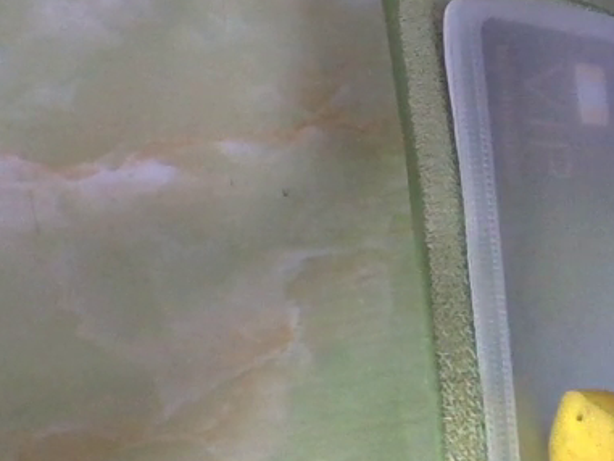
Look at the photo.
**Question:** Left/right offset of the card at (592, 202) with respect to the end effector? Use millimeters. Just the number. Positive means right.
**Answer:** 62

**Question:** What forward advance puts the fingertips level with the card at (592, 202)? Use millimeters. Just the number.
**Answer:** 27

